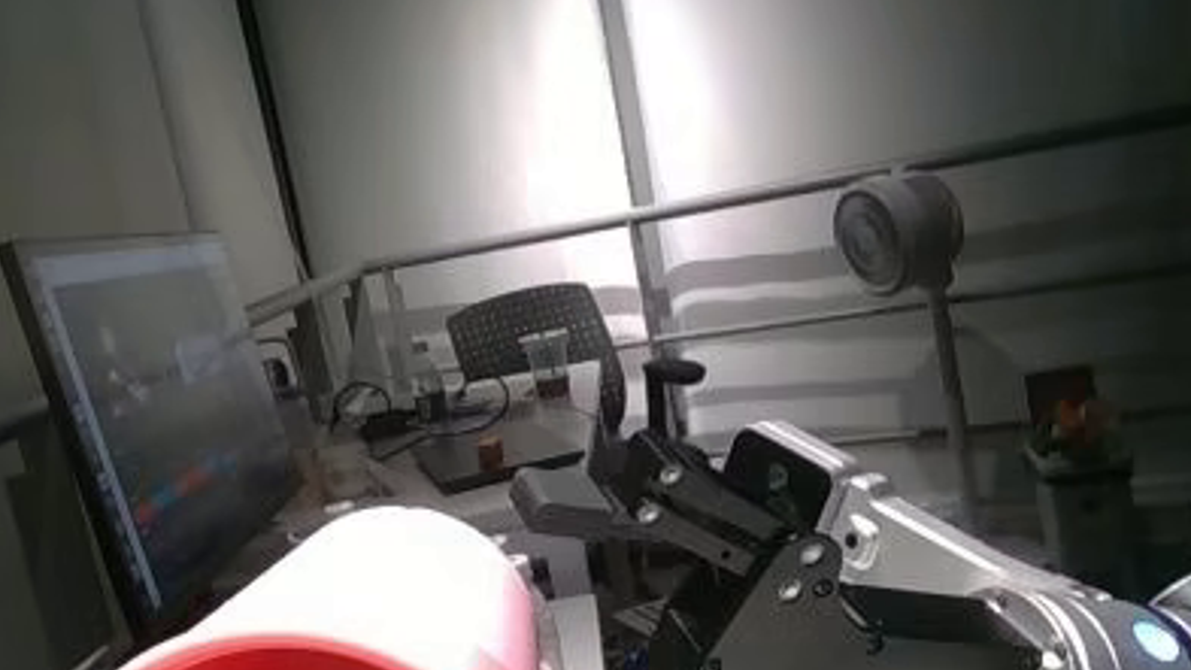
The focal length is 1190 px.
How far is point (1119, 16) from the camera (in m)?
2.777
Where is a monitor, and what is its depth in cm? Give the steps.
Pixel: (137, 331)
Endpoints: (108, 241), (217, 569)
Apparent size = √((217 − 108)² + (569 − 241)²) = 346 px
Real size ≈ 35.5 cm
Depth = focal length × real size / apparent size = 1190 × 35.5 / 346 = 122.1 cm
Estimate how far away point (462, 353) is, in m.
2.962
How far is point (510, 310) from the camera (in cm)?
300.2
